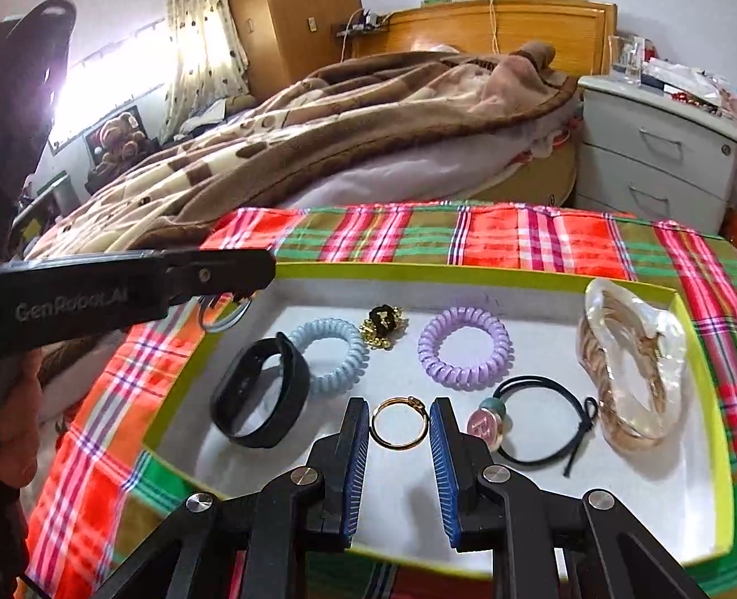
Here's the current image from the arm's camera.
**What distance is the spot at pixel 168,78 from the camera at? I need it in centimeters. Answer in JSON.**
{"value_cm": 166}

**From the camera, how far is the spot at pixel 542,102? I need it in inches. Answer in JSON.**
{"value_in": 23}

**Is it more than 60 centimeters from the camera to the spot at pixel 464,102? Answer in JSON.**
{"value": true}

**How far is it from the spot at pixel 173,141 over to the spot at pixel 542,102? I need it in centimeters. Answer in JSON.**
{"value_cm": 209}

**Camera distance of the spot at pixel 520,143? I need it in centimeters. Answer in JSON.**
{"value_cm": 57}

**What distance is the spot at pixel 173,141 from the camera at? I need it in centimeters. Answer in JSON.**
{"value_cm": 178}

